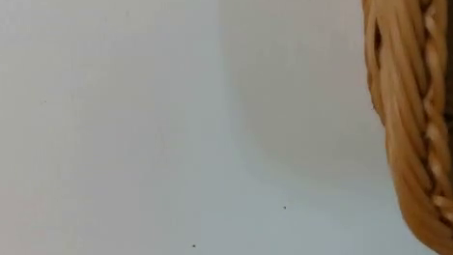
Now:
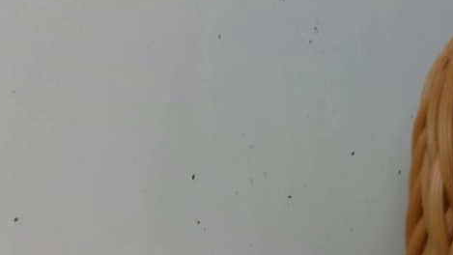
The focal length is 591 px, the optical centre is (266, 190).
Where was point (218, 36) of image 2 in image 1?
out of view
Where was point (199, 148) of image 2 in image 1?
out of view
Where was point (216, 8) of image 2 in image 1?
out of view
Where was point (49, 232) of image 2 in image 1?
out of view
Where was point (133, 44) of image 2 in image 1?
out of view
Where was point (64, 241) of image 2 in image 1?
out of view
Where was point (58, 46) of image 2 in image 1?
out of view
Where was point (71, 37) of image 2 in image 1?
out of view
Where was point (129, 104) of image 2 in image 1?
out of view
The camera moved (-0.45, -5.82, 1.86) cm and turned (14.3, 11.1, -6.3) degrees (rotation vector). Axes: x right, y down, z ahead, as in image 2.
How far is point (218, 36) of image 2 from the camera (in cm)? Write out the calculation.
Same point in image 1: out of view, so can't triangulate
Estimated depth ~ 20.0 cm
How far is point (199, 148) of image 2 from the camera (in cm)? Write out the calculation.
Same point in image 1: out of view, so can't triangulate
Estimated depth ~ 19.8 cm
